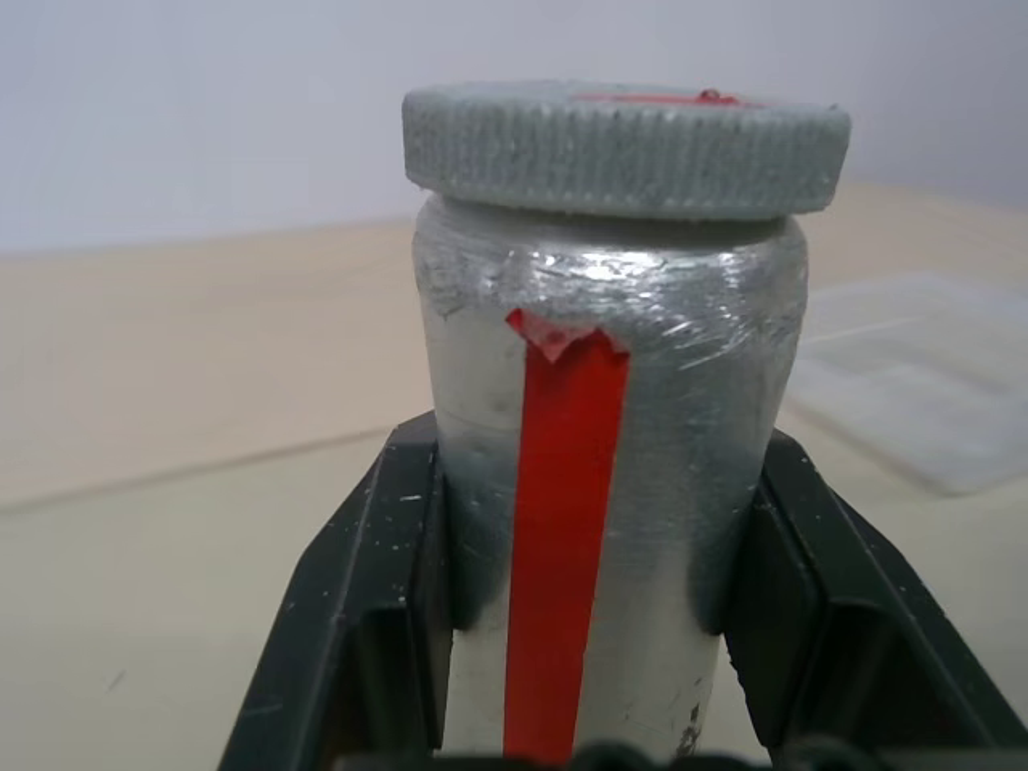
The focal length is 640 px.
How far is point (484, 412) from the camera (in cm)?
6.5
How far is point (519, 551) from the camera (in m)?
0.066
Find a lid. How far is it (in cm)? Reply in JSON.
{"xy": [627, 146], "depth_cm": 5.4}
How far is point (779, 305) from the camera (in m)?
0.062
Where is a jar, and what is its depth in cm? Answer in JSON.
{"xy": [603, 466], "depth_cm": 6.2}
